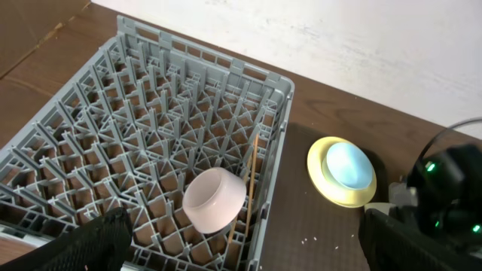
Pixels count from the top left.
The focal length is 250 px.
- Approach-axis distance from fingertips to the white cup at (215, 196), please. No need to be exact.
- ~24 cm.
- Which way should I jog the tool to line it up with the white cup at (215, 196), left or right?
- Left.
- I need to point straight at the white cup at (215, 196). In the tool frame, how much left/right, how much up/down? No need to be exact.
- Left 4 cm, then down 19 cm.
